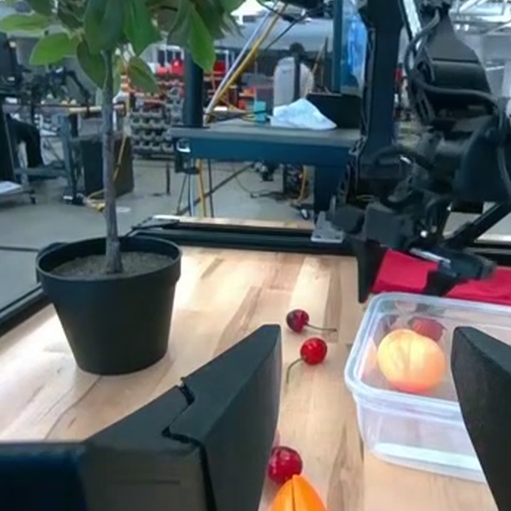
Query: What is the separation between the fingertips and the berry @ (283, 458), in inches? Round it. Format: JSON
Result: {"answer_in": 9}
